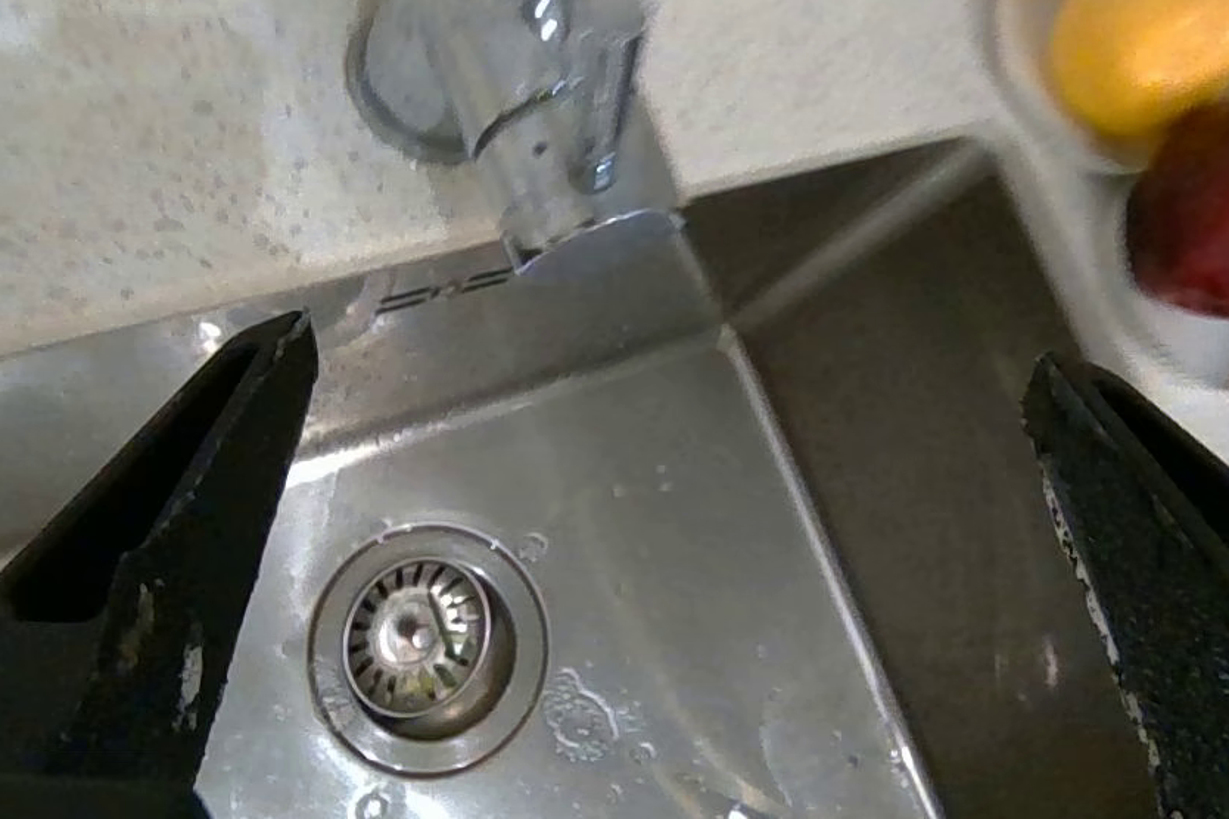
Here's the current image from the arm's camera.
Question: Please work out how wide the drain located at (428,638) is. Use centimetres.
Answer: 11.6

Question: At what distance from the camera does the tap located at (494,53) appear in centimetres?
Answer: 23.6

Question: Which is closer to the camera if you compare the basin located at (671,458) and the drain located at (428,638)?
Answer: drain

